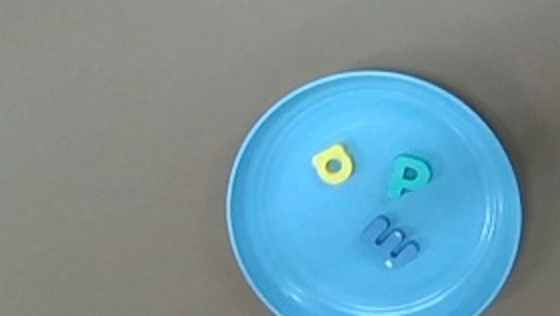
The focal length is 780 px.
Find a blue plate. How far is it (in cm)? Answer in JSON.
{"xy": [379, 249], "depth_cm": 53.2}
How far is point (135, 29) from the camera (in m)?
0.535
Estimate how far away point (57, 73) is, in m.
0.545
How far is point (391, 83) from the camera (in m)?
0.509
